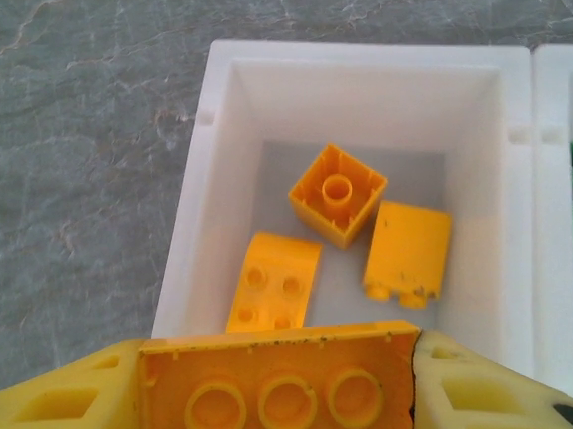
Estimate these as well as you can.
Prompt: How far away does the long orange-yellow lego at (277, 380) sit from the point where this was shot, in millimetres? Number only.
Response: 69

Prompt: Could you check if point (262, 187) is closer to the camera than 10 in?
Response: yes

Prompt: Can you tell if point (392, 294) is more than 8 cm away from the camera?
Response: yes

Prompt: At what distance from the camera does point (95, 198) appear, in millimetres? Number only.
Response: 236

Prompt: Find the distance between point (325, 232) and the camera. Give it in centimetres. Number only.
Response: 19.3

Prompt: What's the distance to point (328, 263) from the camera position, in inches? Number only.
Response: 8.2

